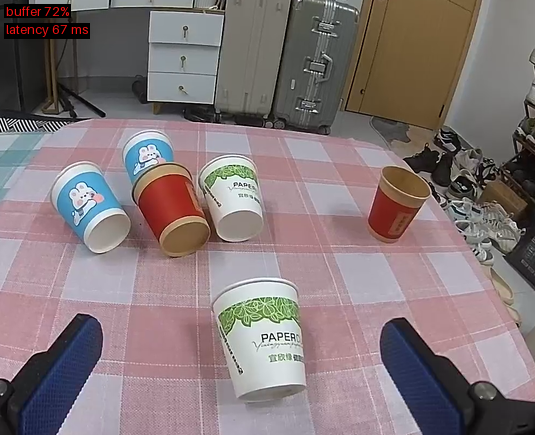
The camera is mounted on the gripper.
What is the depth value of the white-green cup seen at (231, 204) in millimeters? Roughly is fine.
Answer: 359
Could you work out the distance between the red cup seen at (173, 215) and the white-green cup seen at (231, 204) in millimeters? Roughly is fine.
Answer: 66
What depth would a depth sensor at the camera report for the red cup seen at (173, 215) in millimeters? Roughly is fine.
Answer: 327
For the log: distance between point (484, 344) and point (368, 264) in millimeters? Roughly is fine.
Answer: 188
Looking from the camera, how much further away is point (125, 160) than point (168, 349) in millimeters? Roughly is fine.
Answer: 144
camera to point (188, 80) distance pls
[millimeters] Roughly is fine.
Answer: 1580
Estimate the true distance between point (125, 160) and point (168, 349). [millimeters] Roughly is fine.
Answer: 260
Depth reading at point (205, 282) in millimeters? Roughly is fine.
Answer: 336
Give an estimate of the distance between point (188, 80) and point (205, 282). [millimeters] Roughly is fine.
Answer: 1502
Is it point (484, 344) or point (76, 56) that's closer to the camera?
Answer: point (484, 344)
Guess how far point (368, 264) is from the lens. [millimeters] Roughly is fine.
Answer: 402
